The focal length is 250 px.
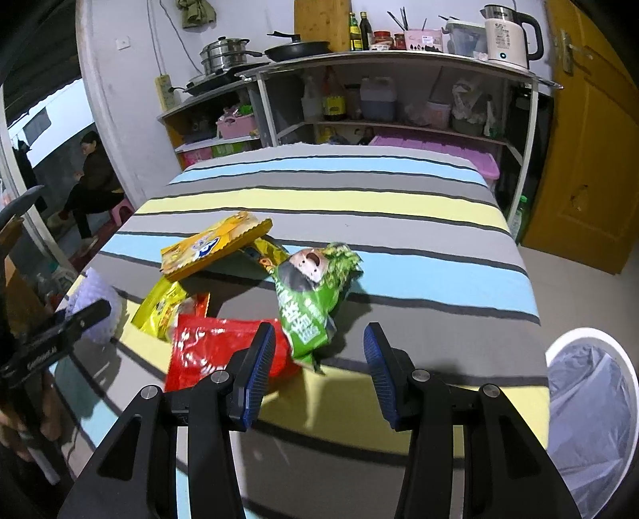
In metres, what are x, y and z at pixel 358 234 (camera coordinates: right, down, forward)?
(0.037, -0.030, 0.220)

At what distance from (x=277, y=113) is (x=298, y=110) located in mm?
164

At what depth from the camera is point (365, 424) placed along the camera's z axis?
11.2 centimetres

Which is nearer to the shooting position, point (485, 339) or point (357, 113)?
point (485, 339)

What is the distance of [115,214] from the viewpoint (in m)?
1.53

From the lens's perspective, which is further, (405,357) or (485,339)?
(485,339)

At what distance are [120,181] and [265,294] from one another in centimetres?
147.2

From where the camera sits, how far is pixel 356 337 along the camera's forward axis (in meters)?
0.15

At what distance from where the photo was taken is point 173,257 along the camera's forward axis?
211 millimetres

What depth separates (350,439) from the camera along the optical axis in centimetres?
10.8

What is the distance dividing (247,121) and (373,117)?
0.56 meters

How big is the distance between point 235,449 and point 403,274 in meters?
0.17

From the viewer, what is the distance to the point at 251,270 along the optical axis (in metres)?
0.21

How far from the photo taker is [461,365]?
12.3 centimetres

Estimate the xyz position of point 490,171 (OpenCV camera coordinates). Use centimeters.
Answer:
(62.5, -35.2, 67.6)

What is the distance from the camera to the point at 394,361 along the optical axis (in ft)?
0.28

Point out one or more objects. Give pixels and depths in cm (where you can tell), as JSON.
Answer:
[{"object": "red wrapper", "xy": [215, 347], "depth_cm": 14.7}, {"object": "foam net", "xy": [95, 290]}, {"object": "person sits", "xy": [92, 184]}, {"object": "green wrapper", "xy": [311, 304], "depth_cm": 13.4}, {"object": "clear liner", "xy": [591, 407]}, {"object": "yellow door", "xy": [583, 160]}]

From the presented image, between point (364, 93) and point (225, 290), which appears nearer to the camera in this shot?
point (225, 290)
